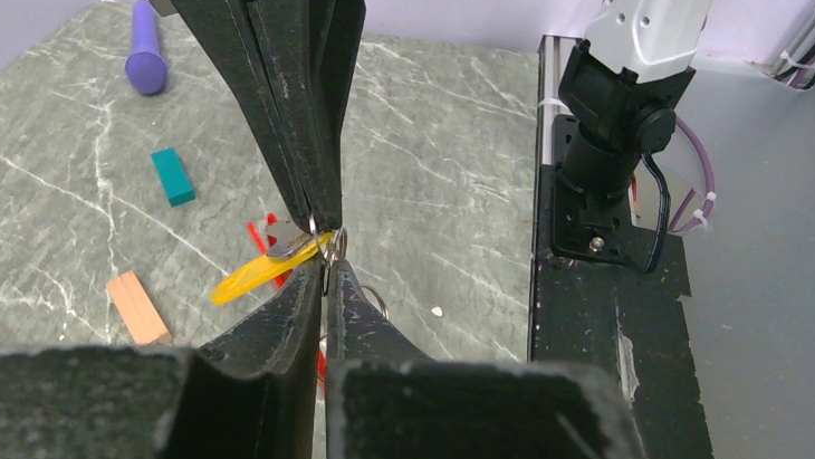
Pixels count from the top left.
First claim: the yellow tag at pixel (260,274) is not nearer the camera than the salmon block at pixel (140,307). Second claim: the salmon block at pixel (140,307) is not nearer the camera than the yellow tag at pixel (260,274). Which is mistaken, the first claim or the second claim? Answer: The first claim.
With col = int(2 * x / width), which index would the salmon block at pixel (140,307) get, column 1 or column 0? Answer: Column 0.
